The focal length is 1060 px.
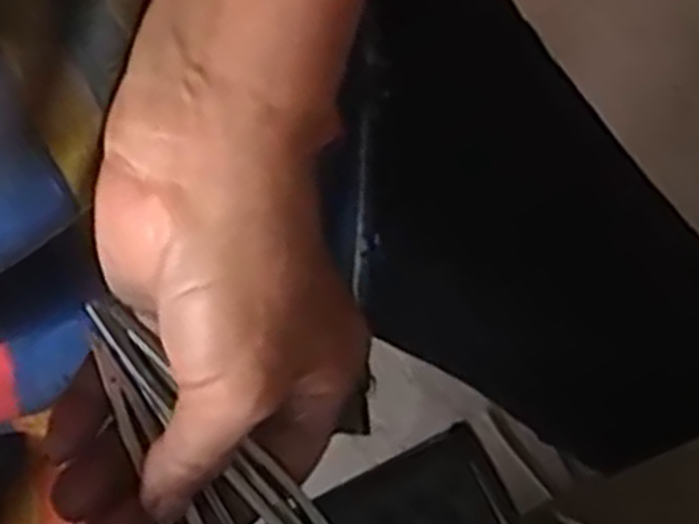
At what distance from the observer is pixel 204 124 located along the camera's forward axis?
27.4 centimetres

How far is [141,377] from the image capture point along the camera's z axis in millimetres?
329

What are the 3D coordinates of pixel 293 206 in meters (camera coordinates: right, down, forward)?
(-0.015, -0.015, 0.278)

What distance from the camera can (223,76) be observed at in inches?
10.80

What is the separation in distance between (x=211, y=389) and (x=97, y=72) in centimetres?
9.2

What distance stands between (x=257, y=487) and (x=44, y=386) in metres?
0.13

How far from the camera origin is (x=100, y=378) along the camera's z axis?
33.0 cm

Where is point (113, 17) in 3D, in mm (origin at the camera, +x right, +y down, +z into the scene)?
(-64, -67, 284)

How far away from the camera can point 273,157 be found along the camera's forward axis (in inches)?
10.79

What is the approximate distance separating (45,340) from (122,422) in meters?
0.10

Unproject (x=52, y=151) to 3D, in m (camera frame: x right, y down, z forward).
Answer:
(-0.083, -0.031, 0.292)

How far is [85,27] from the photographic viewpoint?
0.28 meters

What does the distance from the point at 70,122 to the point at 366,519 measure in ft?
0.52

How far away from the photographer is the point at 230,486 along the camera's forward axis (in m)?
0.33

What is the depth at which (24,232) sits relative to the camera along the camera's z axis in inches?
12.15

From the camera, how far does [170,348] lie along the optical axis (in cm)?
28.9
